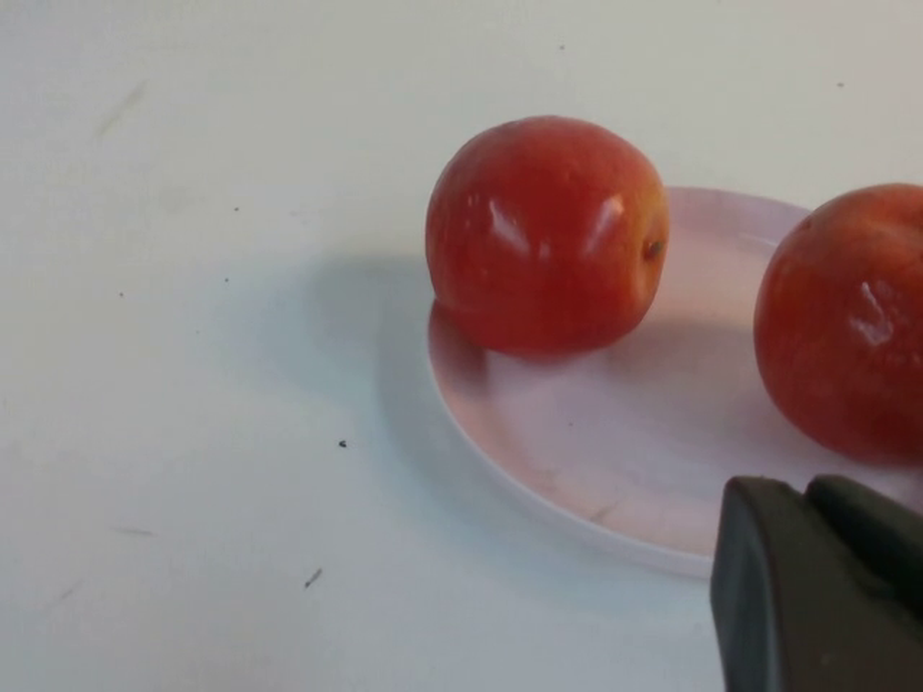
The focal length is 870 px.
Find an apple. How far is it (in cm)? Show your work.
Location: (838, 323)
Opposite edges: (838, 198), (838, 450)
Apparent span = 450 − 198 = 252 px
True span ≈ 7.3 cm
Distance from the camera = focal length × true span / apparent span = 870 × 7.3 / 252 = 25.2 cm
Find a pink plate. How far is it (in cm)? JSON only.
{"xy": [623, 438], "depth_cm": 27.7}
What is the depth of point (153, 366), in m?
0.307
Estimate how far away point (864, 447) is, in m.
0.248
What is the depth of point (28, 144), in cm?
42.5
